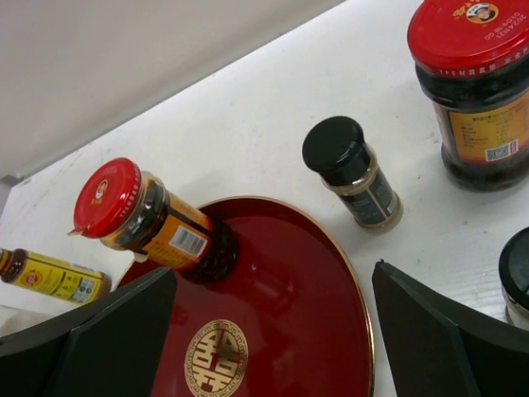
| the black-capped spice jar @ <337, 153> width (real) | 35 millimetres |
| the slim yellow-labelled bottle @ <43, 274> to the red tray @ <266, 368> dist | 259 millimetres |
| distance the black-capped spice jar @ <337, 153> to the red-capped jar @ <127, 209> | 150 millimetres |
